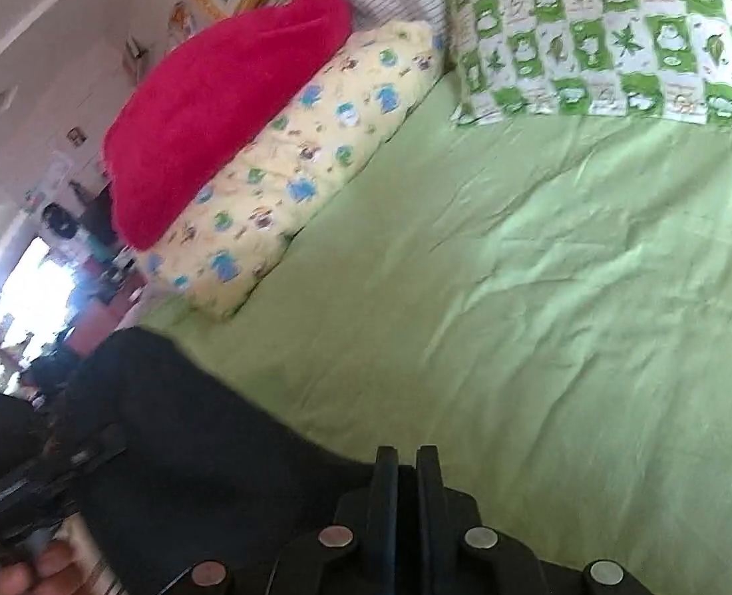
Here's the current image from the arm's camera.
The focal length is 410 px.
> Tell me how far into the scene the point at [718, 181] sits, measured from the camera. Report lengths in centimetres. Format: JSON
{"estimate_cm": 18.4}
> Quick one: depth of the sheet at [639, 310]? Report lengths in centimetres. Format: JSON
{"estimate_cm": 18.0}
> Is the point at [390, 572] in excess of 16 cm from the lens? Format: JSON
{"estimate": false}
> Work out whether the point at [584, 247] or the point at [155, 320] is the more distant one. Format: JSON
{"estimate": "point at [155, 320]"}
> Please report how much more distance separates the camera from the point at [626, 148] than from the point at [683, 548]. Report lengths in centimetres. Format: JSON
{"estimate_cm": 15.1}
